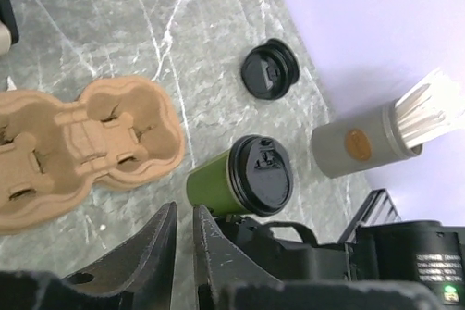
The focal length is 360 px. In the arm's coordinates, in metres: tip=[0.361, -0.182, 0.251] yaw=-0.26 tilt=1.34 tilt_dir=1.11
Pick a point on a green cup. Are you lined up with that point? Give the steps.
Green cup: pixel (248, 179)
Going straight down, the gripper lands at: (25, 264)
Offset right in the picture ~ 0.162 m
Offset up in the picture ~ 0.086 m
Picture right, in the arm's axes = (cos(yaw), sin(yaw)) = (cos(-0.26), sin(-0.26)) = (0.966, -0.257)
Picture up, in the arm's axes = (-sin(yaw), cos(yaw)) = (0.257, 0.966)
Move = offset right * picture right + offset up * picture up = 0.162 * (0.966, -0.257) + 0.086 * (0.257, 0.966) = (0.179, 0.041) m
Target = tip + move = (0.361, -0.182) + (0.179, 0.041) = (0.540, -0.141) m
Distance to move = sqrt(0.179**2 + 0.041**2) = 0.184 m
Lined up (within 0.02 m)? 0.184 >= 0.02, so no
